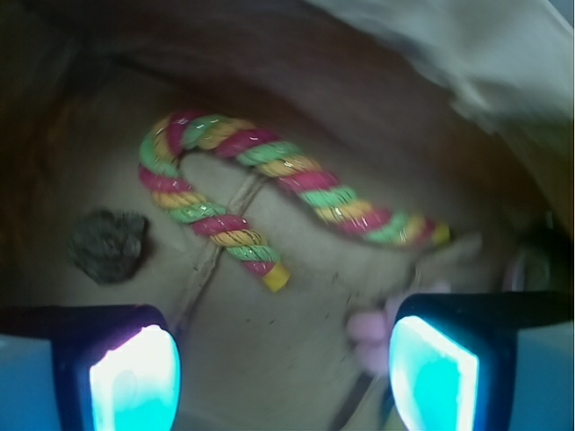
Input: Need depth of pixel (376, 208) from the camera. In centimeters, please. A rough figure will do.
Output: Approximately 13 centimeters
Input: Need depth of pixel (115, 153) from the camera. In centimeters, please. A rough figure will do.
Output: Approximately 15 centimeters
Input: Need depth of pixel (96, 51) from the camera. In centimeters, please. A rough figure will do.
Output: Approximately 15 centimeters
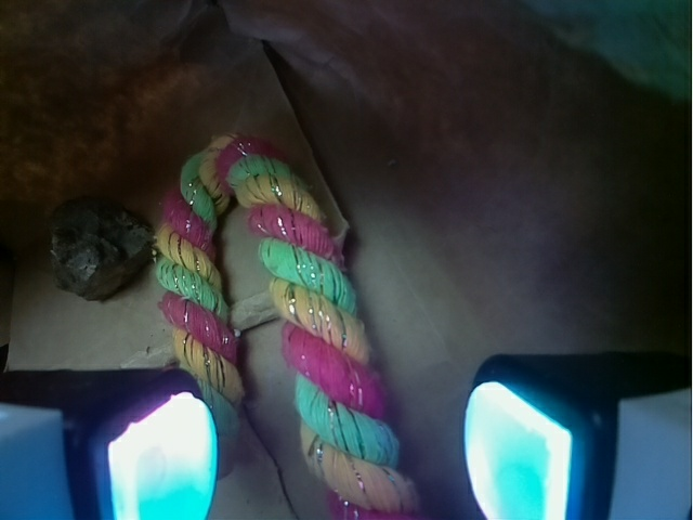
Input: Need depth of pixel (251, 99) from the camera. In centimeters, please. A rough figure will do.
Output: Approximately 13 centimeters
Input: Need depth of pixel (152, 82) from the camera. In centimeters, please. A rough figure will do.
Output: Approximately 14 centimeters
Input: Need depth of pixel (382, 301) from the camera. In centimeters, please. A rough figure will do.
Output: Approximately 11 centimeters
